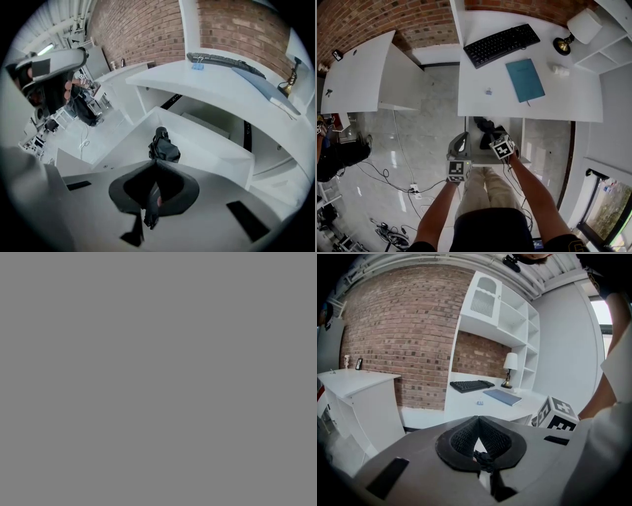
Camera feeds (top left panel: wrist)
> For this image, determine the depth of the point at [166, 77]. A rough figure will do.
0.12 m.
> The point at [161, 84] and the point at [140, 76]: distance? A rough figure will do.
0.08 m.
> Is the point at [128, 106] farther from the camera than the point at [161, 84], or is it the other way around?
The point at [128, 106].
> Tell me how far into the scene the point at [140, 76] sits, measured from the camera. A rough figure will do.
0.16 m.
